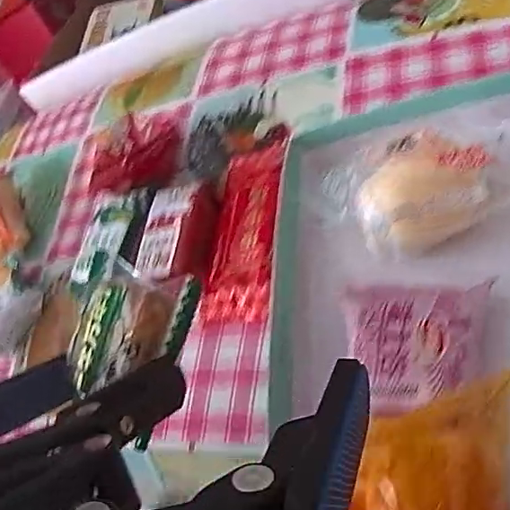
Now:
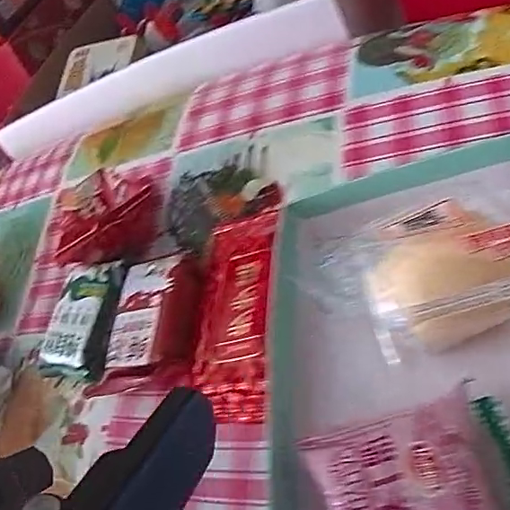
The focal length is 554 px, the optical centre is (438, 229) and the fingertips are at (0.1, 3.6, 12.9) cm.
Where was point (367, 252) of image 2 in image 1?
[357, 174]
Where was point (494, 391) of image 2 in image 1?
[458, 288]
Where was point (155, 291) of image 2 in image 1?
[177, 213]
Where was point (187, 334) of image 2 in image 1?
[204, 249]
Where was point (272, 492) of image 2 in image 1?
[270, 375]
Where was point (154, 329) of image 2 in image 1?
[176, 245]
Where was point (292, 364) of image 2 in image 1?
[293, 268]
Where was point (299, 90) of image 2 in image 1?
[305, 43]
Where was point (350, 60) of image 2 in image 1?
[351, 18]
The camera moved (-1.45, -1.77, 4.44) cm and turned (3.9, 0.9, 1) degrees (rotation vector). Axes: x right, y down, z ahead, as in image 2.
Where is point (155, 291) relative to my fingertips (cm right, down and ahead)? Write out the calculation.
Same point in image 1: (177, 213)
Lens distortion: too large to triangulate
Estimated depth ~ 24.9 cm
Right of the camera ~ -14.1 cm
Down from the camera ~ 3.1 cm
Offset = (right, down, depth) - fingertips = (-14.1, 3.1, 24.9) - (0.1, 3.6, 12.9) = (-14.2, -0.5, 12.0) cm
If I closed now, would that point be between the fingertips? no
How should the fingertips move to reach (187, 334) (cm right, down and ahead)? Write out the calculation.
Same point in image 1: (204, 249)
Lens distortion: too large to triangulate
Estimated depth ~ 24.4 cm
Right of the camera ~ -12.1 cm
Down from the camera ~ 5.0 cm
Offset = (right, down, depth) - fingertips = (-12.1, 5.0, 24.4) - (0.1, 3.6, 12.9) = (-12.2, 1.4, 11.5) cm
If I closed now, would that point be between the fingertips? no
